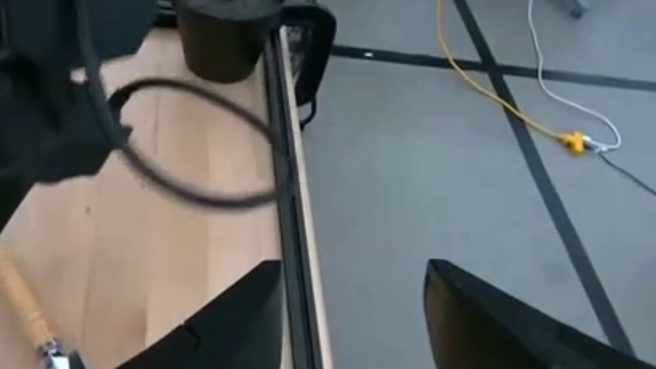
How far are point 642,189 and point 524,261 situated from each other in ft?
2.311

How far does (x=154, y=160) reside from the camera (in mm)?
485

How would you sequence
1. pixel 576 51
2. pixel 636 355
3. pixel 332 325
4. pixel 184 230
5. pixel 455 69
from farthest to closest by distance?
pixel 576 51 > pixel 455 69 > pixel 636 355 > pixel 332 325 > pixel 184 230

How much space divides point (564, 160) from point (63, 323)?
1.955 m

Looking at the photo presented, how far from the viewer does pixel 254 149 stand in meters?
0.523

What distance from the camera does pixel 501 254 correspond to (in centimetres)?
164.5

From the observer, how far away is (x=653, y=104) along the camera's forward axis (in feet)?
7.809

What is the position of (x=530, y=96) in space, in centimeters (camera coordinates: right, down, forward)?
(83.6, -36.3, 219.0)

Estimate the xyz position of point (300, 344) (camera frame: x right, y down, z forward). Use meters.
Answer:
(-0.022, 0.124, 0.399)

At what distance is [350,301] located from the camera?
1.417 metres

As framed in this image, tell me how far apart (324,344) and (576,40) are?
2.602 metres

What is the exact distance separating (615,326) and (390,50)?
50.55 inches

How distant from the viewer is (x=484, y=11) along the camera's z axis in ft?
8.260

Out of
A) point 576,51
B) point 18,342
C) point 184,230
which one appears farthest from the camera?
point 576,51

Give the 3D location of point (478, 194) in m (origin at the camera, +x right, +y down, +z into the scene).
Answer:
(0.504, 0.033, 1.778)

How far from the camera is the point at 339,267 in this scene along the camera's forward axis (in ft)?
4.825

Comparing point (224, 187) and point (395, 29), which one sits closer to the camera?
point (224, 187)

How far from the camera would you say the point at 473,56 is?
2270mm

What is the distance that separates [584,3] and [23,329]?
2.969 metres

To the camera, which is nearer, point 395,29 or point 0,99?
point 0,99

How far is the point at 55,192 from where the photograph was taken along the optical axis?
43.9 cm

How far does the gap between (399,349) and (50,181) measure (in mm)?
1239
